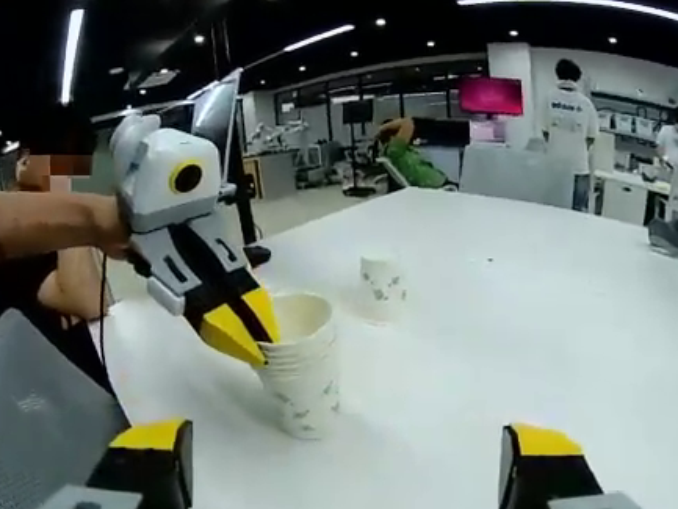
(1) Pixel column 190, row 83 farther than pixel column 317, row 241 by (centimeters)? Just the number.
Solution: 402.6
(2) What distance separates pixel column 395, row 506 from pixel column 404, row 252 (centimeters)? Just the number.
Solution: 50.8
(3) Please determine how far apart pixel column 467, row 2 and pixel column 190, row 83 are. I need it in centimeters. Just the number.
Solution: 453.4
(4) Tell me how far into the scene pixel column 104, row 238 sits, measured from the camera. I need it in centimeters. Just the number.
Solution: 23.7
